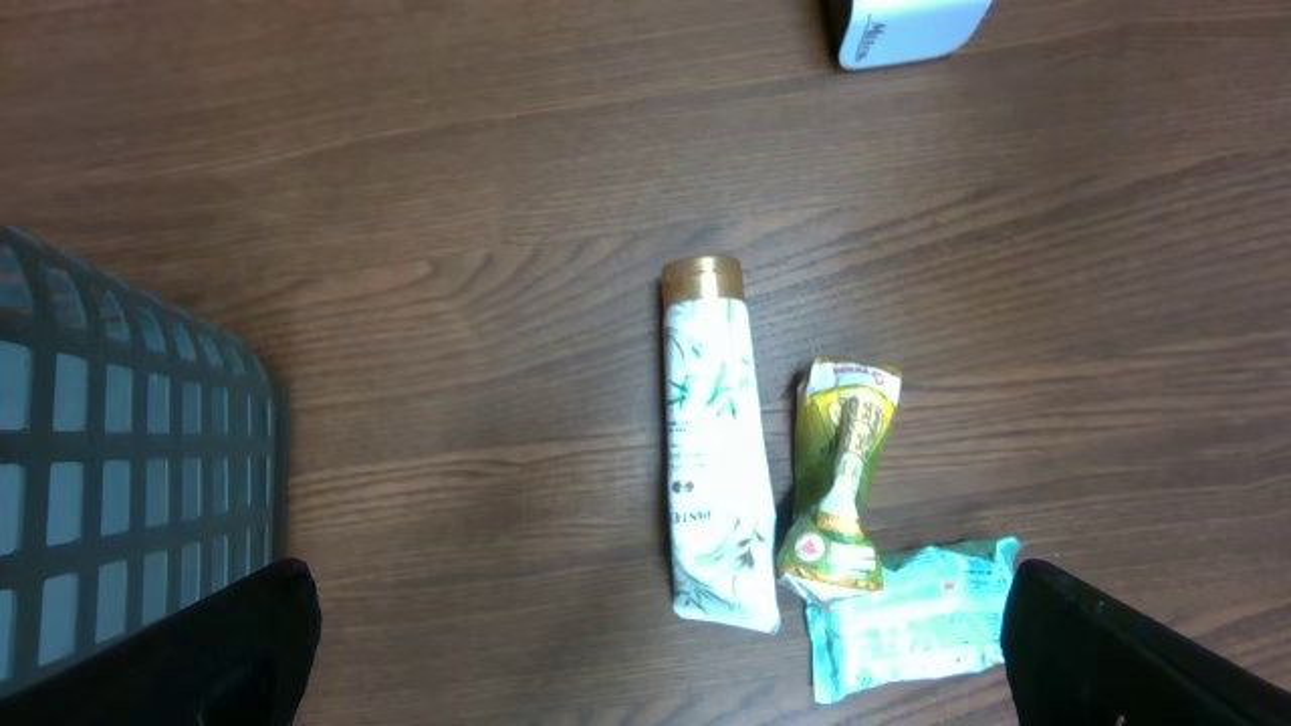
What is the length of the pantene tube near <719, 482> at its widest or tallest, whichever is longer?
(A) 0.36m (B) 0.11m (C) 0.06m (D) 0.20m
(D) 0.20m

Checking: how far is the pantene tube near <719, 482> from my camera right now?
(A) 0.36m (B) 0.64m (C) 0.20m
(A) 0.36m

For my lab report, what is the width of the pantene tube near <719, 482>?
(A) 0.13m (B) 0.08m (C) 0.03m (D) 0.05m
(D) 0.05m

